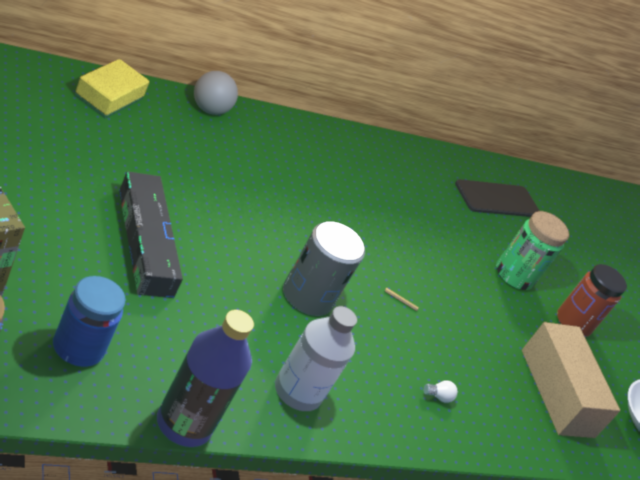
The camera is separated from the bottle located at (207, 381) by 1.2 meters.
From the viewpoint of this photo, the can located at (323, 268) is 1.4 meters away.
From the lens, the jar located at (532, 250) is about 1.7 meters away.
Of pixel (330, 76) and pixel (192, 401), the one nearer the lens is pixel (192, 401).
